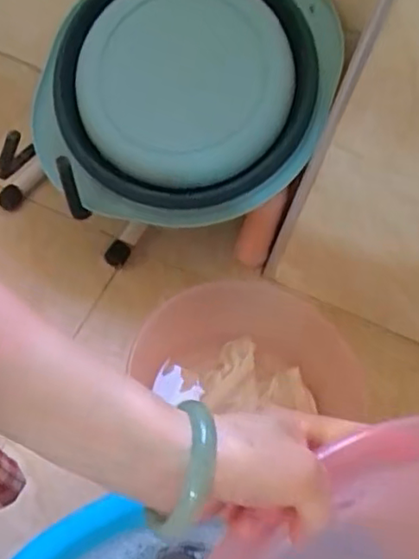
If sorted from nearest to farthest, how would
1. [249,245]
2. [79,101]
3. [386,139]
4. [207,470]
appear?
[207,470] → [386,139] → [79,101] → [249,245]

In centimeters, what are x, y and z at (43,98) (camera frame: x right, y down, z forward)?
(-21.1, -23.1, 79.3)

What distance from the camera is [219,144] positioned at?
2.621 ft

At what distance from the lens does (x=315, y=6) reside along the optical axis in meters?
0.813

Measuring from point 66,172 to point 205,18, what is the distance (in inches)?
10.21

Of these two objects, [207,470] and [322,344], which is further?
[322,344]

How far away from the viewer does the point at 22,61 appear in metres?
1.128

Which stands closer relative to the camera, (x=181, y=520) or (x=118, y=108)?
(x=181, y=520)

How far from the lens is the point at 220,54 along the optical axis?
780 millimetres

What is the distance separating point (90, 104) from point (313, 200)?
31.4cm

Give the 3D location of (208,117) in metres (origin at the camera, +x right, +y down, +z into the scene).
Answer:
(-0.002, -0.204, 0.794)

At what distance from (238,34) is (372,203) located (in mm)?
270

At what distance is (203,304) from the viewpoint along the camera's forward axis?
829mm

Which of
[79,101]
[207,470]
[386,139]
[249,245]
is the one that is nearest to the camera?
[207,470]

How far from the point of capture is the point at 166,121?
0.790m

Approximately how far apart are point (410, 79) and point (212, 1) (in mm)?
292

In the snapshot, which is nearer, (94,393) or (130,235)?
(94,393)

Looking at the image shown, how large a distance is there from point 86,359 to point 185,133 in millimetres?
531

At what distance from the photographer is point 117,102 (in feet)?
2.577

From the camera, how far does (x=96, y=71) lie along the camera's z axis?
0.776 m

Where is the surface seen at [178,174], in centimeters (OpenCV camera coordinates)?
(-4.0, -13.5, 80.9)

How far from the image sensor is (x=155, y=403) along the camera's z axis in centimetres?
31.0

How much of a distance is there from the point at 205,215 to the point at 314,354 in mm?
229
